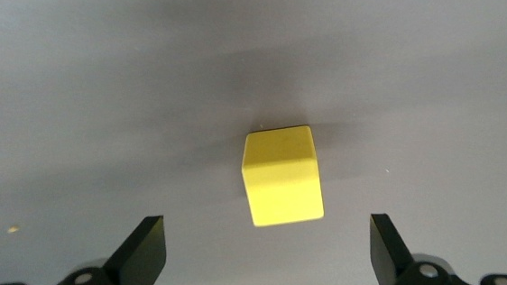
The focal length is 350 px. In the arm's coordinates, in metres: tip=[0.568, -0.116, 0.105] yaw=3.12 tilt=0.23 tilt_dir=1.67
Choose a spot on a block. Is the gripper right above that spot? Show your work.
Block: at (281, 175)
Spot straight below the gripper: (271, 121)
Offset right in the picture: about 0.007 m
Offset up in the picture: about -0.017 m
Picture right, in the arm's axes = (cos(yaw), sin(yaw)) = (cos(3.12), sin(3.12)) = (-1.000, 0.022)
Picture up, in the arm's axes = (-sin(yaw), cos(yaw)) = (-0.022, -1.000)
Move = offset right * picture right + offset up * picture up = 0.007 * (-1.000, 0.022) + (-0.017) * (-0.022, -1.000) = (-0.007, 0.017) m
Goal = tip + move = (0.568, -0.116) + (-0.007, 0.017) = (0.561, -0.099) m
Distance to move = sqrt((-0.007)^2 + 0.017^2) = 0.018 m
Lined up (within 0.02 m)? 0.018 < 0.02, so yes
